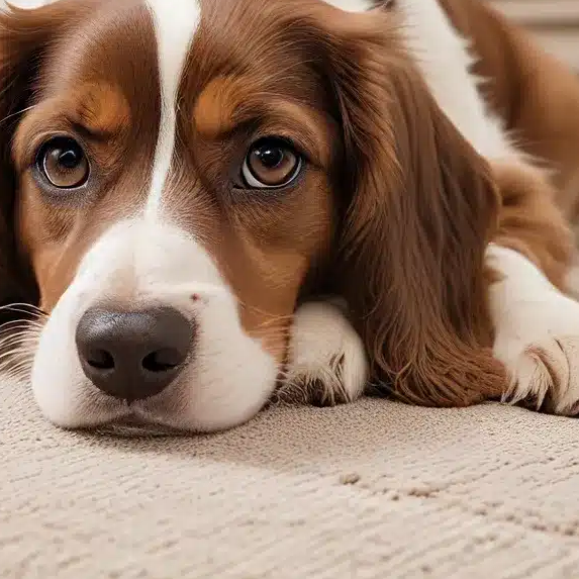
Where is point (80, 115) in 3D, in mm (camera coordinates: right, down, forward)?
(-235, -195, 1378)

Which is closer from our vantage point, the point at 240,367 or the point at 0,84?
the point at 240,367

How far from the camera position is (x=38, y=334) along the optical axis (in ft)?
4.66

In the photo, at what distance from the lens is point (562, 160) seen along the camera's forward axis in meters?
2.73

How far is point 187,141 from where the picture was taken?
53.8 inches

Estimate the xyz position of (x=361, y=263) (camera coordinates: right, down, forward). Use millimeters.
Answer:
(87, -32, 1507)

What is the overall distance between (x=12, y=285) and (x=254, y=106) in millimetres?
448

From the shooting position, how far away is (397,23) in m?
1.65

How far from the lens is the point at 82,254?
1327mm

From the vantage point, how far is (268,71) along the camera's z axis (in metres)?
1.43

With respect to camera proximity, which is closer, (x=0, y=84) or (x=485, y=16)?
(x=0, y=84)

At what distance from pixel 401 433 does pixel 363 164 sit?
1.26 ft

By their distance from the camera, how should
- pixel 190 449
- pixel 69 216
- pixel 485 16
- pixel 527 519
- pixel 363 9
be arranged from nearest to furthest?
1. pixel 527 519
2. pixel 190 449
3. pixel 69 216
4. pixel 363 9
5. pixel 485 16

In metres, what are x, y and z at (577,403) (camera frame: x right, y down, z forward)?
(0.31, 0.12, 1.36)

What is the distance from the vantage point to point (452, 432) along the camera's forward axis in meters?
1.27

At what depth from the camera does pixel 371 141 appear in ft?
4.92

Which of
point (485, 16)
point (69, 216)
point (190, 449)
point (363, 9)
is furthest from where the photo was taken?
point (485, 16)

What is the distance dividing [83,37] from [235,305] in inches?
16.2

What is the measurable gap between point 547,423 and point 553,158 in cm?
149

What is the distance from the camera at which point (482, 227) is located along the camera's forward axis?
1.62m

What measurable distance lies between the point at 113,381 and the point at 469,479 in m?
0.34

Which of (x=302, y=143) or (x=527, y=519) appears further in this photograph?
(x=302, y=143)

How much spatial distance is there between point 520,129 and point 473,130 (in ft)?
2.12
